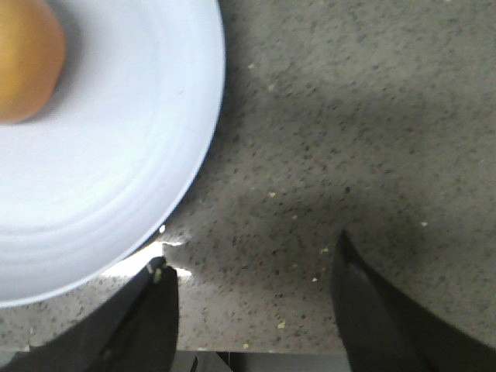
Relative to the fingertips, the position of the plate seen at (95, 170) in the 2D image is higher.
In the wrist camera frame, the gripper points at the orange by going up.
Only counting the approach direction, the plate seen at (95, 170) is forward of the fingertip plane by 105 millimeters.
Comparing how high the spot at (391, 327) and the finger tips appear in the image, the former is lower.
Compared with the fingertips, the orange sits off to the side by 103 millimeters to the left.
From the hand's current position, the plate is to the left.
